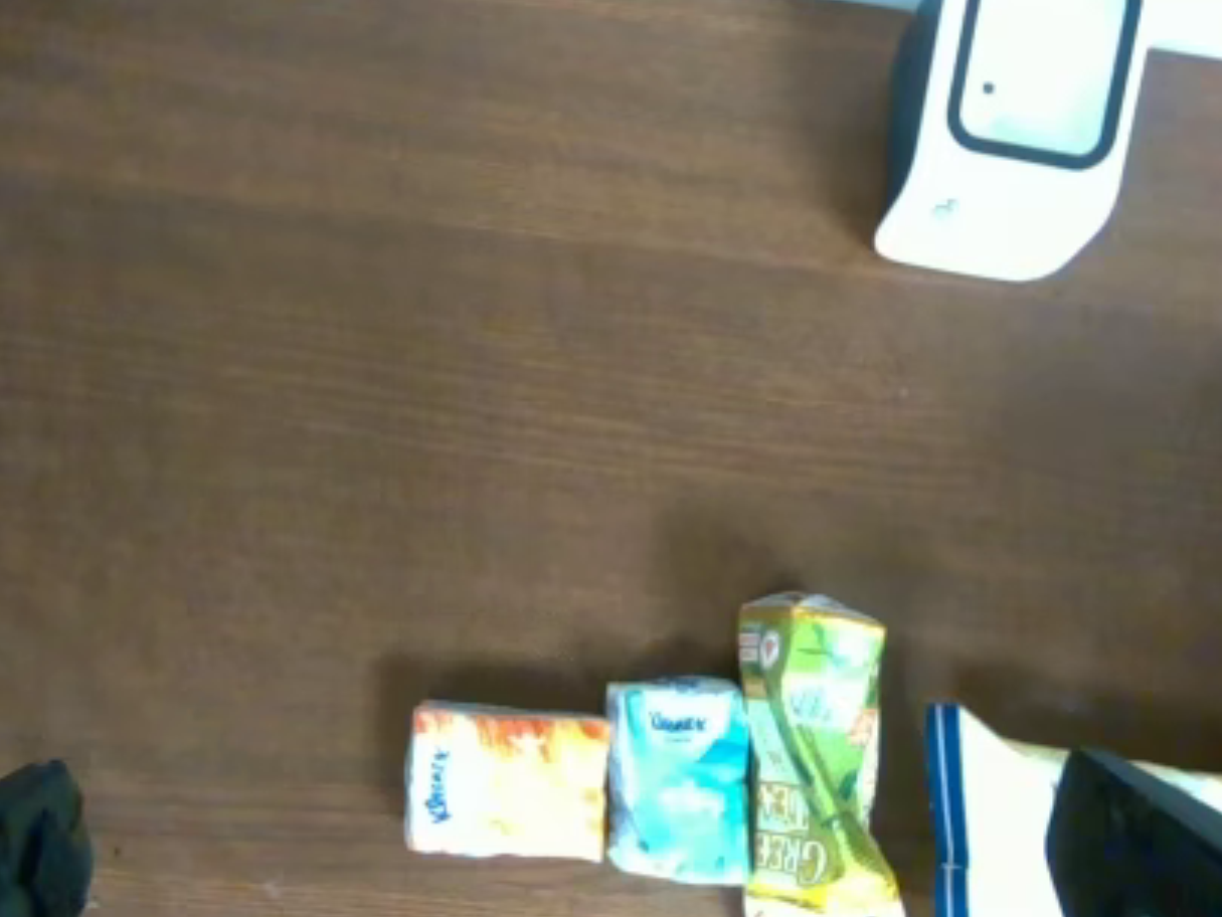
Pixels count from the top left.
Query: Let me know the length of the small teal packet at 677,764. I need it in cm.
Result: about 7.2 cm
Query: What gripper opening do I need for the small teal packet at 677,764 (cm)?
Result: about 5.0 cm
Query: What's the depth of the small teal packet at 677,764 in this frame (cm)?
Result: about 36.8 cm
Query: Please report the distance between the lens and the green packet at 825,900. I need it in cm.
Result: about 34.7 cm
